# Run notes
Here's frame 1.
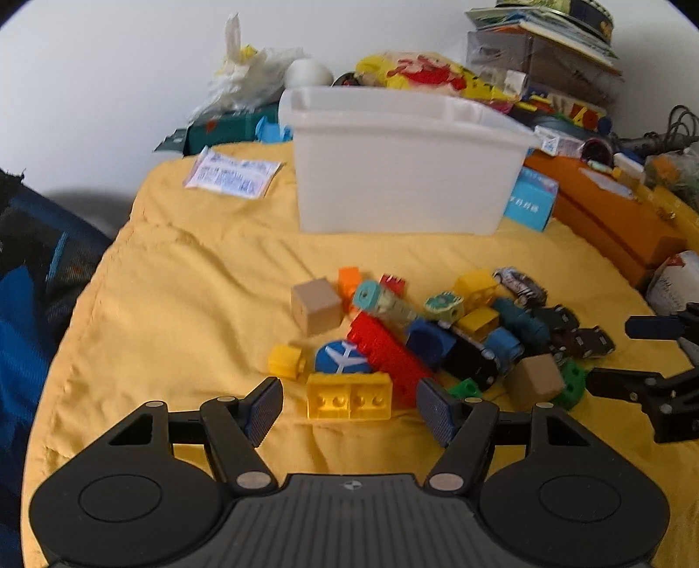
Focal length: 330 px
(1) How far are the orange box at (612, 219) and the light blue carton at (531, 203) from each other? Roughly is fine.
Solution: ~123 millimeters.
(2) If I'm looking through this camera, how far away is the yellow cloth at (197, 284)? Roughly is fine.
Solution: ~249 millimeters.
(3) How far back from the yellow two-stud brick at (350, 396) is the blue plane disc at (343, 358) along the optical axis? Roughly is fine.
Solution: ~32 millimeters.
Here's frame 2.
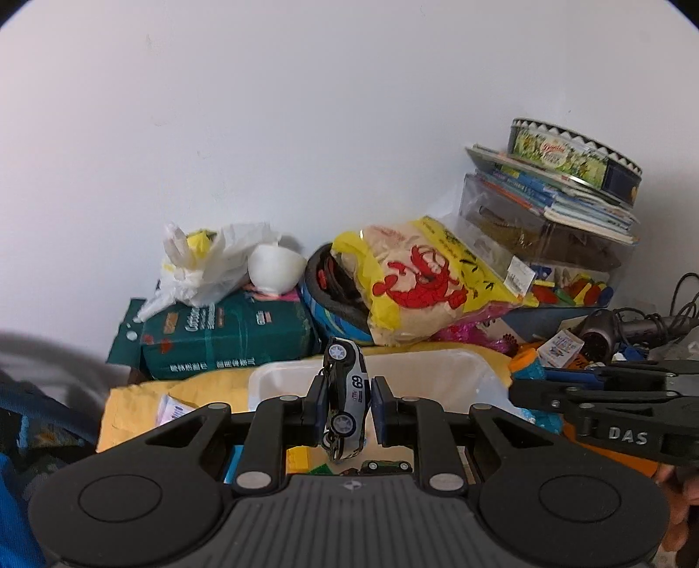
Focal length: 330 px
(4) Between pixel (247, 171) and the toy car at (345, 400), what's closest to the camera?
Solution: The toy car at (345, 400).
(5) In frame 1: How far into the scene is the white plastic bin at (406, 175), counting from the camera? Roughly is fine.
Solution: ~280 millimeters.
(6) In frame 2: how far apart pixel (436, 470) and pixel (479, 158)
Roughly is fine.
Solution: ~641 millimeters.
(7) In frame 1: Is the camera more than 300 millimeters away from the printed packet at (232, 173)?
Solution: Yes.
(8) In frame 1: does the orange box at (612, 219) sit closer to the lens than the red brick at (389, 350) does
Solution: No.
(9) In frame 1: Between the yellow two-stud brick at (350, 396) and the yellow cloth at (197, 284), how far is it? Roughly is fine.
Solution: ~160 millimeters.
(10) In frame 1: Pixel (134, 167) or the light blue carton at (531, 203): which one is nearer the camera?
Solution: The light blue carton at (531, 203).
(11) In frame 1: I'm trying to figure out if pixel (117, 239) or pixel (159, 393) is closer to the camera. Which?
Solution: Pixel (159, 393).
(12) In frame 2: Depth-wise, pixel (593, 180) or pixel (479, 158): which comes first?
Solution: Pixel (593, 180).
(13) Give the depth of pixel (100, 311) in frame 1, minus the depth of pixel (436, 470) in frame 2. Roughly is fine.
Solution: 158 millimeters.
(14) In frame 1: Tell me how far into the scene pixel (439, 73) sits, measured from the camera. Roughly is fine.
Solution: ~404 millimeters.
